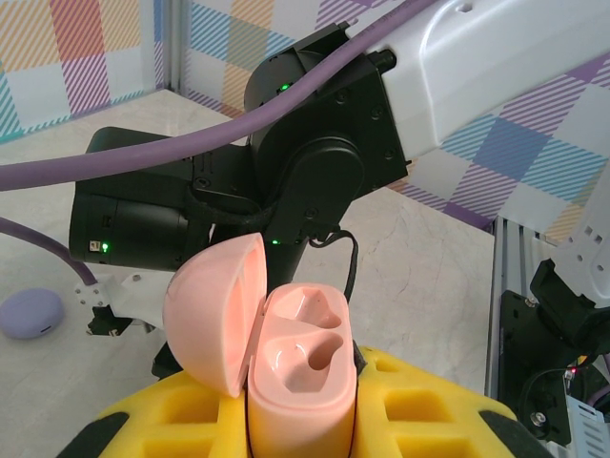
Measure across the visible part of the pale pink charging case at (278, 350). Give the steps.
Actual size: about 4.5 cm
Endpoints: (200, 253), (351, 440)
Size in the image = sqrt((351 - 200)^2 + (440 - 253)^2) = 240 px
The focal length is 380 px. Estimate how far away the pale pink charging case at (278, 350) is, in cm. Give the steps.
Depth = focal length * actual size / size in the image = 380 * 4.5 / 240 = 7.1 cm
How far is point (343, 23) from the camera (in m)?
0.18
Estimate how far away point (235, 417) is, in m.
0.06
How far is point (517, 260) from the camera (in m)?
0.60
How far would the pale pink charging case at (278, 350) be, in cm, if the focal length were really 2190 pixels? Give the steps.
Depth = focal length * actual size / size in the image = 2190 * 4.5 / 240 = 41.1 cm
